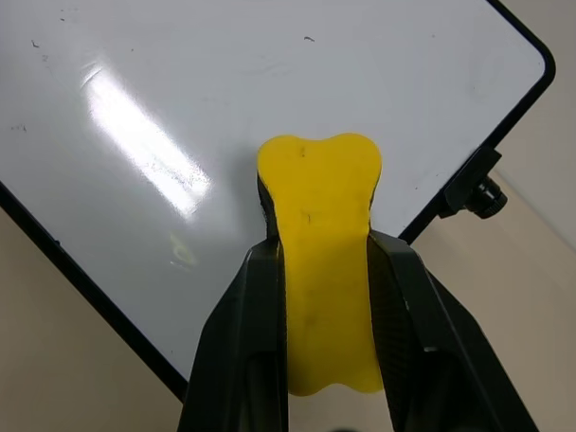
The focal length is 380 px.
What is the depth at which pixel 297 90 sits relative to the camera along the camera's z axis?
126 millimetres

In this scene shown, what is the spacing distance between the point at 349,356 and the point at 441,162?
3.02 inches

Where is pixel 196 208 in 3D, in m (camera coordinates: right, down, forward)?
(-0.026, -0.002, 0.108)

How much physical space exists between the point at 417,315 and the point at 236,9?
115mm

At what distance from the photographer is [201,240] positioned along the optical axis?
0.348 ft

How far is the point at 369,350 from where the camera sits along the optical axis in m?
0.089

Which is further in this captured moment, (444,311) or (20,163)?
(20,163)

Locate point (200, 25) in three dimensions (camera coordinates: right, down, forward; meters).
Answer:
(-0.029, -0.063, 0.122)

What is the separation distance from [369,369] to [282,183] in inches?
2.00

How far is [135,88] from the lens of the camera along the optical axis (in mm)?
113

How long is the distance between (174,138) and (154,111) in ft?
0.035

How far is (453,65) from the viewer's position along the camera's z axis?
0.452 ft

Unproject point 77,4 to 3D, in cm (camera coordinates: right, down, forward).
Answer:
(-6.6, -6.6, 11.5)

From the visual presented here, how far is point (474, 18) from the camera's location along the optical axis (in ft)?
0.471

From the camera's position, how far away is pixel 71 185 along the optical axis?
0.102 m

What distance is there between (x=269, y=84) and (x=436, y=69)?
0.206 feet

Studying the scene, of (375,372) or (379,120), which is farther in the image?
(379,120)

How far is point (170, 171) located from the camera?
10.9cm

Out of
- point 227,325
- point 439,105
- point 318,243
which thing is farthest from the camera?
point 439,105

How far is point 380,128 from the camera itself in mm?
128

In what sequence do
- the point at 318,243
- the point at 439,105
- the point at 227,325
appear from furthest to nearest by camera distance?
1. the point at 439,105
2. the point at 318,243
3. the point at 227,325

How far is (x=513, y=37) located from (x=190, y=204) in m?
0.139

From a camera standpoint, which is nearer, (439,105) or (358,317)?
(358,317)
